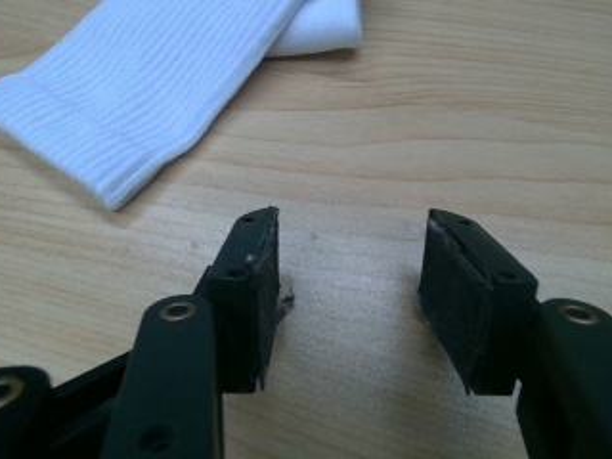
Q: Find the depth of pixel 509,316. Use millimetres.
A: About 67 millimetres.
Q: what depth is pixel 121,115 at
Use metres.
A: 0.134 metres, roughly.
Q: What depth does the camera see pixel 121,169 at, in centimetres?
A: Close to 12.0 centimetres.
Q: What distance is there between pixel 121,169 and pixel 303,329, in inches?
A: Just about 2.7 inches.
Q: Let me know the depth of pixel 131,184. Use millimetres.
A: Roughly 120 millimetres.
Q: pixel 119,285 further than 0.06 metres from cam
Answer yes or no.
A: Yes.
